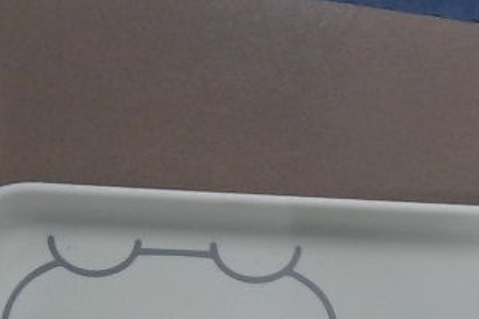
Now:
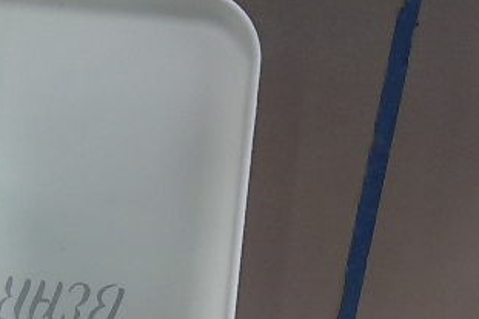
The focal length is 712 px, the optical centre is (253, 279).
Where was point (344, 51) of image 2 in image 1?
out of view
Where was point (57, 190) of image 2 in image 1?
out of view
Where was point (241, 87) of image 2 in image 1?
out of view
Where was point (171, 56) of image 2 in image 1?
out of view
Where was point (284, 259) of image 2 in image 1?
out of view
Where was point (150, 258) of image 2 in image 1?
out of view
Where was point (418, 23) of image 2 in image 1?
out of view
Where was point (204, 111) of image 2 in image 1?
out of view
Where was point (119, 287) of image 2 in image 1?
out of view
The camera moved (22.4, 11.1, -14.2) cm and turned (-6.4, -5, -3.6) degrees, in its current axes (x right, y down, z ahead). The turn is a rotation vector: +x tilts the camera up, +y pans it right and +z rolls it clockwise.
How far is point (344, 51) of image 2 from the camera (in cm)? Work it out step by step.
Match in image 1: out of view, so can't triangulate
Depth by eye: about 35.7 cm
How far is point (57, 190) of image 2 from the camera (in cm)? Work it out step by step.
Match in image 1: out of view, so can't triangulate
Depth by eye: about 36.6 cm
